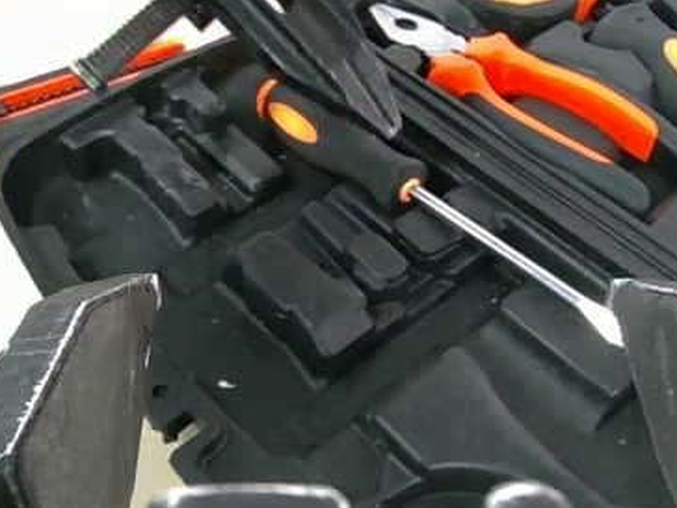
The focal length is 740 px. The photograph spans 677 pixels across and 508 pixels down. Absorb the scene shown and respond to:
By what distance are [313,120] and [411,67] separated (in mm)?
48

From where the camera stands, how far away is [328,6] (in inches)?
9.41

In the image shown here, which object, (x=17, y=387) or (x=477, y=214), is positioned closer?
(x=17, y=387)

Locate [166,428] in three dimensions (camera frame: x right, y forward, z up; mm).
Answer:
(-46, 194, -46)

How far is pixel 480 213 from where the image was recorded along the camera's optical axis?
24.4 centimetres

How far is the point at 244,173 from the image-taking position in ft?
0.878

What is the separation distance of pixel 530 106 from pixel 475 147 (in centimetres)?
3.9

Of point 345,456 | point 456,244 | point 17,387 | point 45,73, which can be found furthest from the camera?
point 45,73

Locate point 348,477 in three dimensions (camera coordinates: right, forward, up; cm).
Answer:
(0.3, 19.1, -5.8)

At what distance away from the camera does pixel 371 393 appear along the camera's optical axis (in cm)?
20.9

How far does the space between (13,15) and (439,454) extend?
0.978 ft

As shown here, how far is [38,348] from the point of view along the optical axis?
0.069 metres

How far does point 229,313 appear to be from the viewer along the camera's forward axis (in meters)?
0.233

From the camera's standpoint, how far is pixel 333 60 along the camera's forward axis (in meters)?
0.241

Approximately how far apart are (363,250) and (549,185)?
66 millimetres

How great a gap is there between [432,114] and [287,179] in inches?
2.29

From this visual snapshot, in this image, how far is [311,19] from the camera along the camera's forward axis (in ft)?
0.792

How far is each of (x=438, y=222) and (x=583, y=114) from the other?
82 millimetres

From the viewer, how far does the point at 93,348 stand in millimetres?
75

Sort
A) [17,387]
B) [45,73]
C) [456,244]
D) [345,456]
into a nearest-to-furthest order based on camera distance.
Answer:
[17,387] < [345,456] < [456,244] < [45,73]

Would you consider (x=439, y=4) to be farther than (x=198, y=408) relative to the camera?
Yes

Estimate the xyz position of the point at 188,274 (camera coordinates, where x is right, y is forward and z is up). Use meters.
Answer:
(-0.049, 0.244, -0.007)

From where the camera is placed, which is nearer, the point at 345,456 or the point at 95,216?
the point at 345,456
